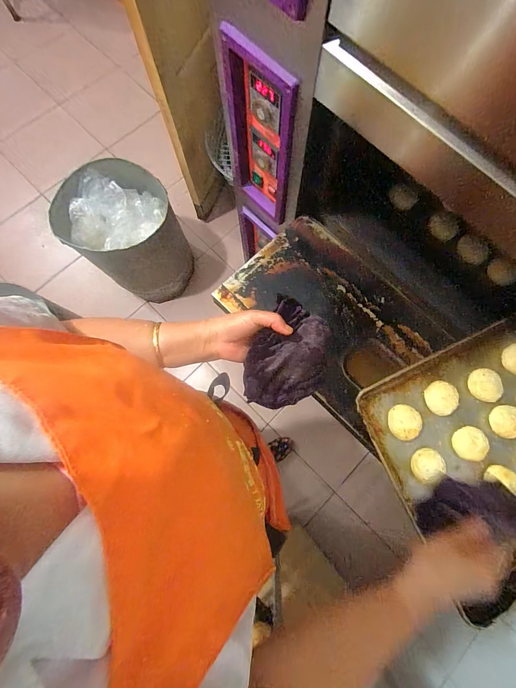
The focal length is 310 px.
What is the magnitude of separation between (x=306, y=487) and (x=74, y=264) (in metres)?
1.555

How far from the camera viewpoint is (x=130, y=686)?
147 millimetres

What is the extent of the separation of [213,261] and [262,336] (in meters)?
1.329

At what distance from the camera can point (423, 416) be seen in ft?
1.868

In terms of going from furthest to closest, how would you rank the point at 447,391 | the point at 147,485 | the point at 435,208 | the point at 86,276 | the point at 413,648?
the point at 86,276 → the point at 413,648 → the point at 435,208 → the point at 447,391 → the point at 147,485

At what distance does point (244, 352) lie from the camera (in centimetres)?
44.6

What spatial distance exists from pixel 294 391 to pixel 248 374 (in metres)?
0.071

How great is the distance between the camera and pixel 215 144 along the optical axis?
1078mm

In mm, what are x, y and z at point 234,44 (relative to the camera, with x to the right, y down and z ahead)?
(-31, -427, 442)

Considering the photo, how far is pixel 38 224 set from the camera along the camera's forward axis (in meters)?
1.635

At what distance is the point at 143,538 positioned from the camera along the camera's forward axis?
0.621 feet

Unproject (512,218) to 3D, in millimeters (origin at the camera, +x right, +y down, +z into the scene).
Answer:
(502, -247, 569)

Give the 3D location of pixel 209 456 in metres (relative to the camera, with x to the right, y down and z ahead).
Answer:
(-0.039, 0.094, 0.265)

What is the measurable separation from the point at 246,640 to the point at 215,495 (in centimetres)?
9.3

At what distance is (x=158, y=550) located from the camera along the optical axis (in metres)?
0.192

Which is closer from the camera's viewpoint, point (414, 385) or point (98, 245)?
point (414, 385)

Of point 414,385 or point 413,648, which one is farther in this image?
point 413,648

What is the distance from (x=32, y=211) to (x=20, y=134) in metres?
0.479

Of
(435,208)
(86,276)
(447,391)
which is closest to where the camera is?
(447,391)

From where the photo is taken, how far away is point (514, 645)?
0.758 meters

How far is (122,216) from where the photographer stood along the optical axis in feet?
4.061

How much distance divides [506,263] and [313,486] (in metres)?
1.153
